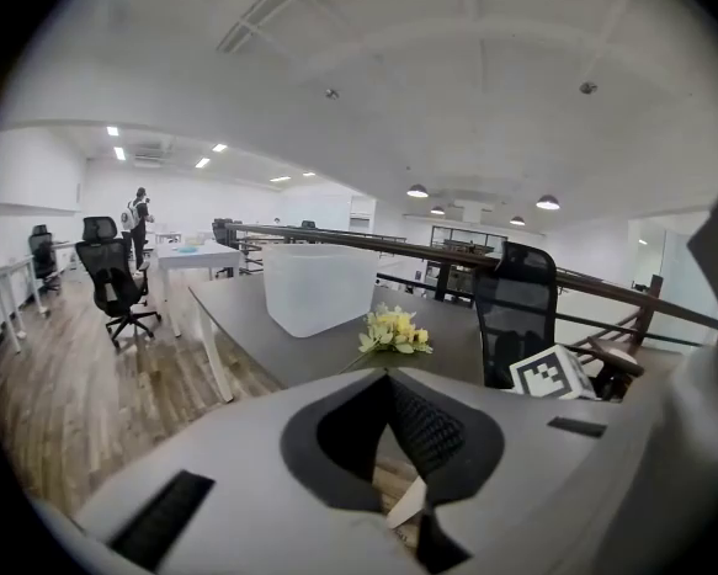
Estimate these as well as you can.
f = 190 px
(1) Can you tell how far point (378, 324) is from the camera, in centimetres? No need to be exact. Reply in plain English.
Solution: Point (378, 324) sits 49 centimetres from the camera.
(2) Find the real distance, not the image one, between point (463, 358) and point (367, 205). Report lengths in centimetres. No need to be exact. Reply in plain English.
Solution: The distance separating point (463, 358) and point (367, 205) is roughly 627 centimetres.
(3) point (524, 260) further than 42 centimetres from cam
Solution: yes
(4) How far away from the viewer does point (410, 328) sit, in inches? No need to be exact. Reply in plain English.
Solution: Measured from the camera, point (410, 328) is 19 inches away.
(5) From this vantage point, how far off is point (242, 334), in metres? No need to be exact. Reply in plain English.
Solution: In this image, the depth of point (242, 334) is roughly 0.47 metres.
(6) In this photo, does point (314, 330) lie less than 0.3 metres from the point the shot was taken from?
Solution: no
